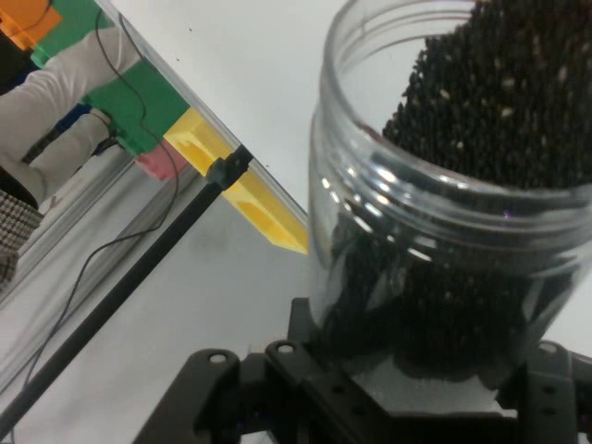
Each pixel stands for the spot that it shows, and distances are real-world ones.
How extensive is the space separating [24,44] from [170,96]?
1.807 ft

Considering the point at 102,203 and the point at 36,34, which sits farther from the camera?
the point at 102,203

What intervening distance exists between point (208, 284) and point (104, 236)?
115.8 cm

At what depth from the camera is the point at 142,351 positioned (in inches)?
61.71

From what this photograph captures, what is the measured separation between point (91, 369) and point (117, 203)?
4.120 feet

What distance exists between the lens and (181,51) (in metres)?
0.561

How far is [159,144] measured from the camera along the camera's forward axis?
88.44 inches

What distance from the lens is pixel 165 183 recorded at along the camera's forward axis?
2.550 m

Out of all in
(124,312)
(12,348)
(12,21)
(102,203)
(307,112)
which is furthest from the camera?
(102,203)

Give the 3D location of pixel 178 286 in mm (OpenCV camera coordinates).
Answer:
(-353, 193, 1676)

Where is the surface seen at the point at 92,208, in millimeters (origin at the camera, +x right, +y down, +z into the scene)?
(-1058, -69, 2918)

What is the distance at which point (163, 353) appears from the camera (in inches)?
58.89

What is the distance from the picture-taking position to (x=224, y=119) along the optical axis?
638mm

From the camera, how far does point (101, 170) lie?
10.874 feet

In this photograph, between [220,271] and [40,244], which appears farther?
[40,244]

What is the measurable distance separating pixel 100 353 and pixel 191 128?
1.102m

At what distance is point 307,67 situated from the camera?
42.4cm
